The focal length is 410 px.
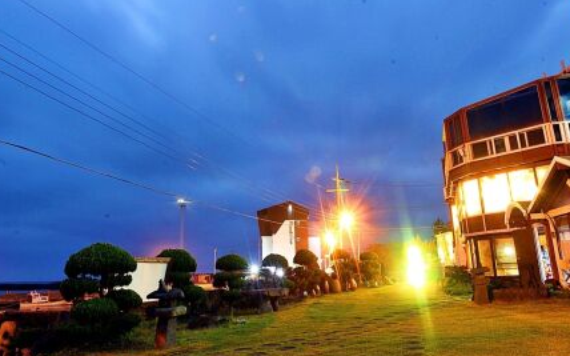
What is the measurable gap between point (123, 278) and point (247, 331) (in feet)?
13.0

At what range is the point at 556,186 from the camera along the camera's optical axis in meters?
15.7

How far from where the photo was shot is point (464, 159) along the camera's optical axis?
911 inches

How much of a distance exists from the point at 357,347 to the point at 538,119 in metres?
17.9

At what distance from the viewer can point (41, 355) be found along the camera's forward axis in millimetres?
10600

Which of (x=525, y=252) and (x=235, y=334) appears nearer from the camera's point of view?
(x=235, y=334)

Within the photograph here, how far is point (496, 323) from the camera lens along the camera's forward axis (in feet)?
33.4

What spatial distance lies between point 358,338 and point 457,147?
17.3m

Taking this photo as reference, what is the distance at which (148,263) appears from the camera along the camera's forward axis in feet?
58.9

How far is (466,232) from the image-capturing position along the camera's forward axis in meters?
22.8

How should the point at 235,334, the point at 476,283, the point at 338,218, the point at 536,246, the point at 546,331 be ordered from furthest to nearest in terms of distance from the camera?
the point at 338,218 > the point at 536,246 > the point at 476,283 > the point at 235,334 > the point at 546,331

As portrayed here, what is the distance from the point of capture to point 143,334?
12978mm

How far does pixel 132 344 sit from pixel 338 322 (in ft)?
19.8

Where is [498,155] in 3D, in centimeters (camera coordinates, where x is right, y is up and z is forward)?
(1153, 124, 2135)

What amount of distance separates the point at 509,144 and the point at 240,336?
17.4m

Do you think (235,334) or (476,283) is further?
(476,283)

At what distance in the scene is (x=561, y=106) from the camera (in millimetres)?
19920

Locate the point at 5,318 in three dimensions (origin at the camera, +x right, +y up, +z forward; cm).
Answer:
(-1074, -534, 1675)

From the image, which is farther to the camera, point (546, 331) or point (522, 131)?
point (522, 131)

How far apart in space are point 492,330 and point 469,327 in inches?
30.1

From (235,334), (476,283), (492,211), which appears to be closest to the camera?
(235,334)

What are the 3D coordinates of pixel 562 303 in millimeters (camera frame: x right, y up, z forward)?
(8896, -3975, 12954)

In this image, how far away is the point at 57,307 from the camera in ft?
55.8
